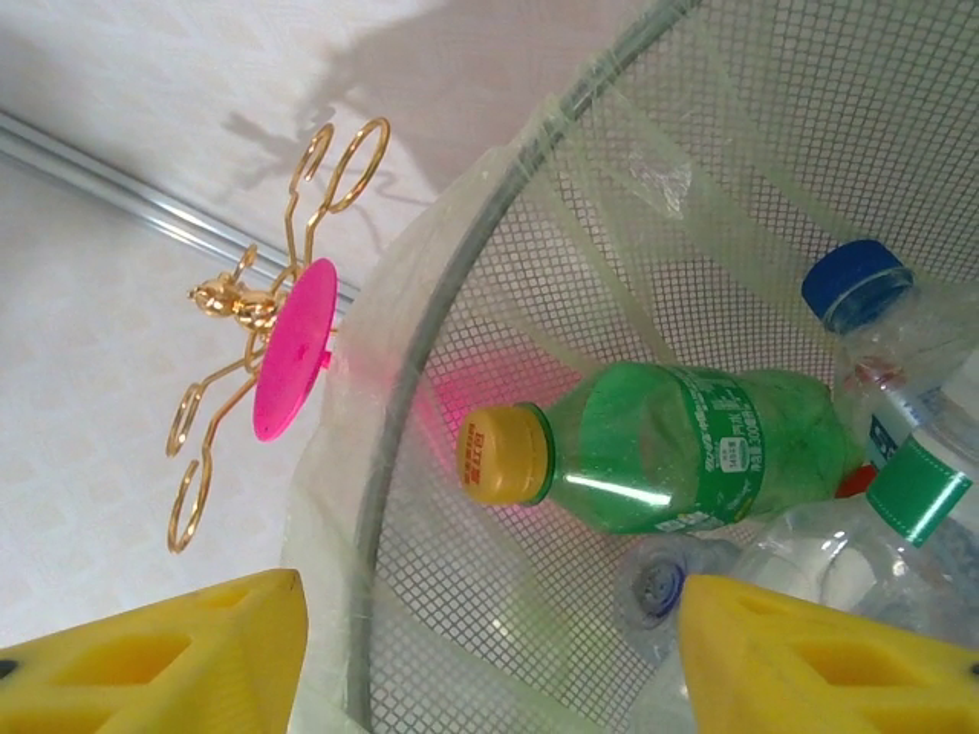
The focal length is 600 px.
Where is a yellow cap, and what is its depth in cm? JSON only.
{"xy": [500, 444], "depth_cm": 17.4}
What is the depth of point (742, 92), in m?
0.161
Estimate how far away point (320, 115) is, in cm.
38.5
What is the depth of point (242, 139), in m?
0.444
